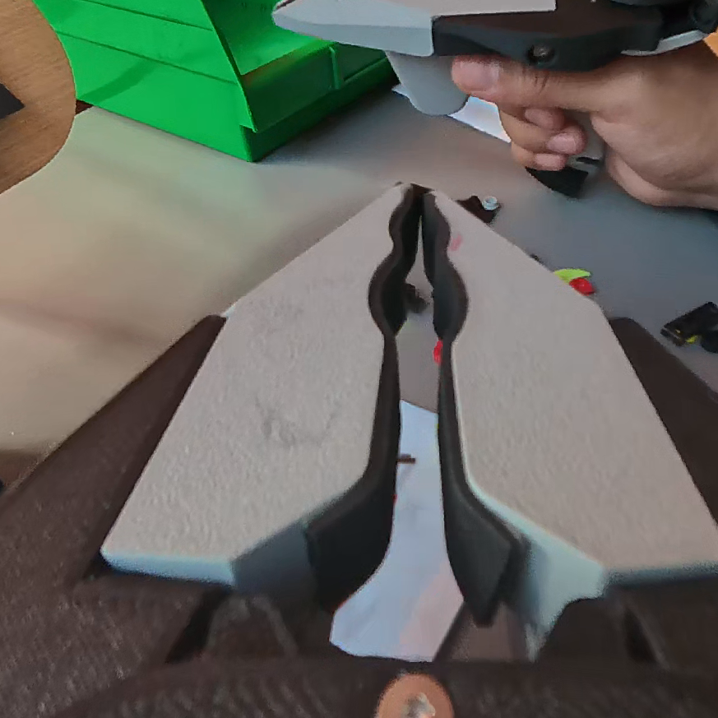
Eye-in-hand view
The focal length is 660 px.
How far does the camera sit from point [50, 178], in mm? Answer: Roughly 363 mm from the viewpoint.
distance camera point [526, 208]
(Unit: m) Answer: Its depth is about 0.299 m.
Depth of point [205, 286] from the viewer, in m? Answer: About 0.287 m.
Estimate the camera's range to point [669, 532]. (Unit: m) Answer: Roughly 0.068 m.
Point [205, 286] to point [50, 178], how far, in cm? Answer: roughly 14.3 cm
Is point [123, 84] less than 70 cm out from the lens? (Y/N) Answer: Y
